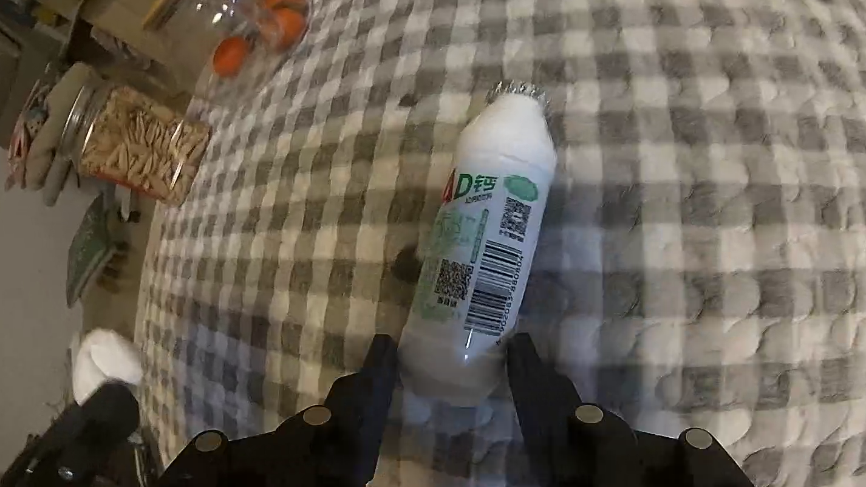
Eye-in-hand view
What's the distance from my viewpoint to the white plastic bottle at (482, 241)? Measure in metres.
Roughly 0.112m.
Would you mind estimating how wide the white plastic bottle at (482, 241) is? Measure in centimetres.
Best guess: 3.3cm.
